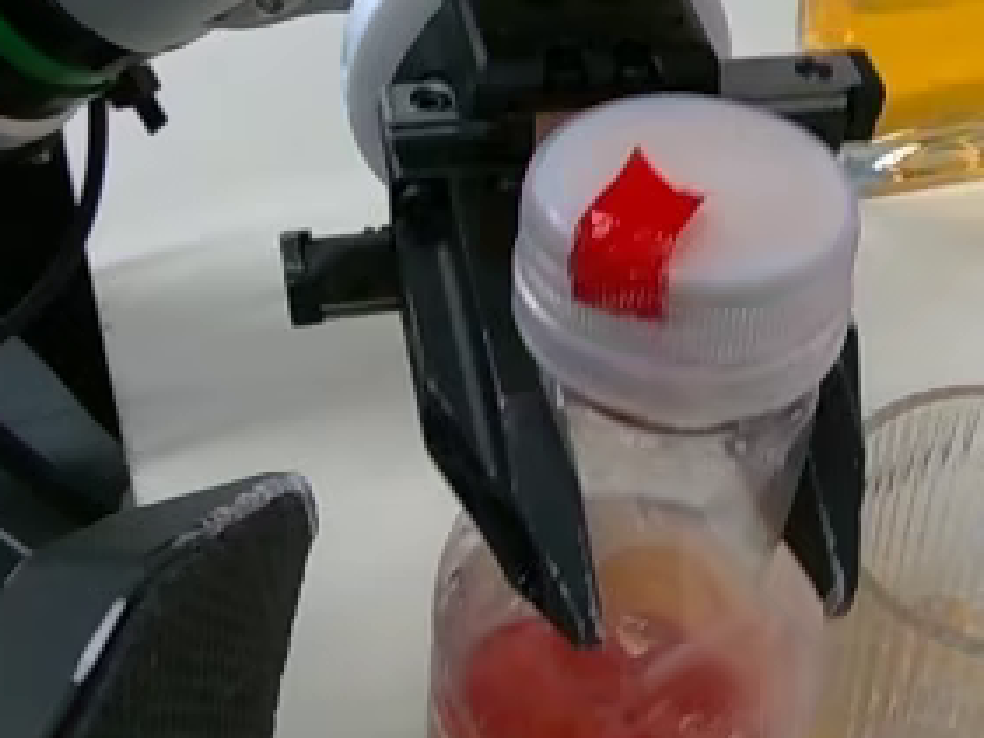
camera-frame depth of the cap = 14 cm
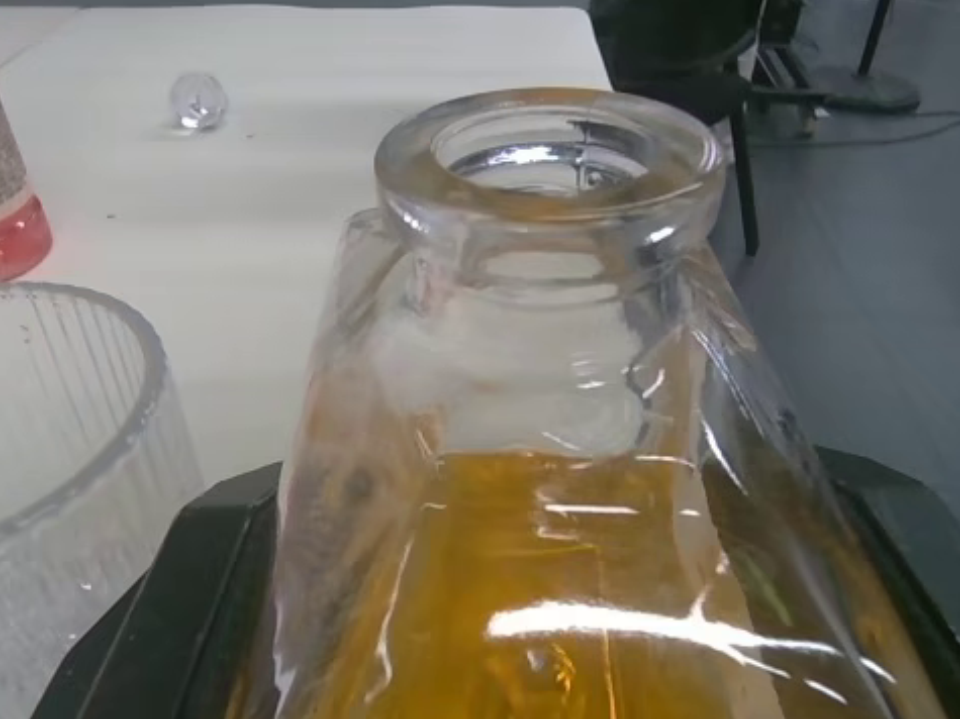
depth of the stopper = 44 cm
